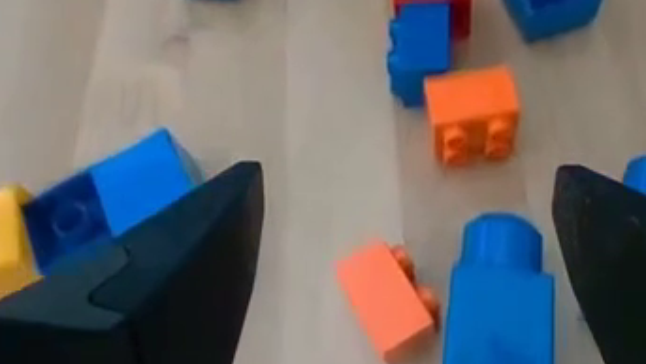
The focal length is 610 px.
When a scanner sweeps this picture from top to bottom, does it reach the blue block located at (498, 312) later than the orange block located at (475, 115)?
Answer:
yes
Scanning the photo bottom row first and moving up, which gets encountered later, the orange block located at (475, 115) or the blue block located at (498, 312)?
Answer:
the orange block
